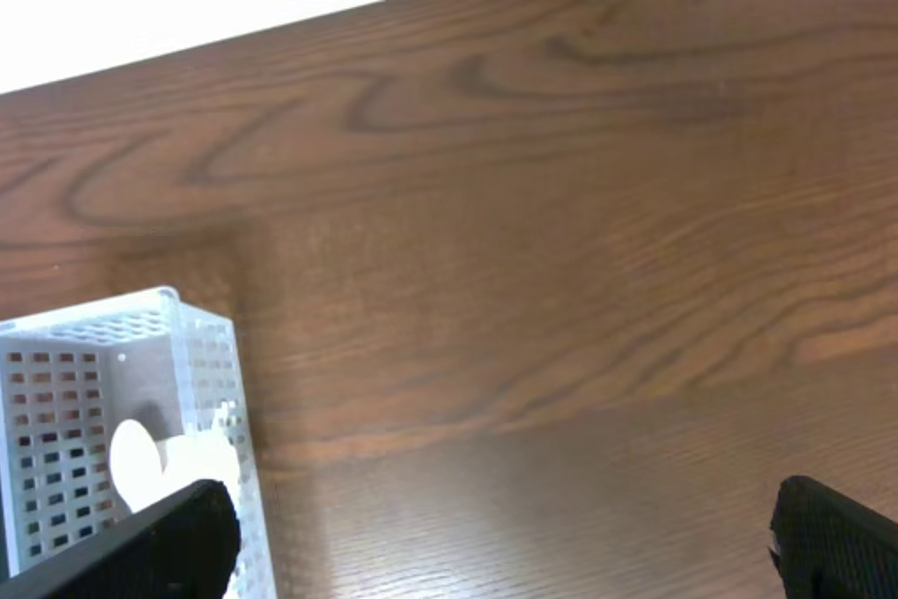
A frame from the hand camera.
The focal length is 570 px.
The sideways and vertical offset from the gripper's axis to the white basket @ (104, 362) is 11.8 in to the left and 5.6 in down.
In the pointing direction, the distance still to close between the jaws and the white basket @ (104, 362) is 12.0 in.
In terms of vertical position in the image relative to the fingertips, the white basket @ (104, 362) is further up.
